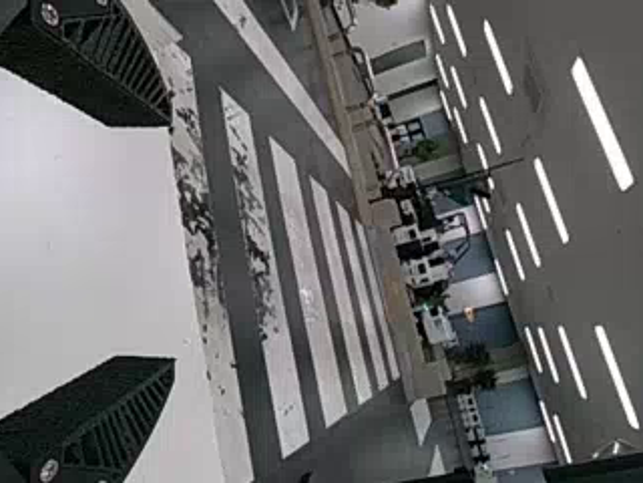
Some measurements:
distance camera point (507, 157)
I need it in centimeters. It's about 819.1 cm away.
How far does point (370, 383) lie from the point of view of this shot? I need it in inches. 174.5 in.
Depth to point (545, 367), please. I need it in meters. Around 10.546 m.
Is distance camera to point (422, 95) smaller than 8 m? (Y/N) N
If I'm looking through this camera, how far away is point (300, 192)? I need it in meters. Roughly 3.966 m.
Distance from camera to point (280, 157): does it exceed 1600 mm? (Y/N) Y
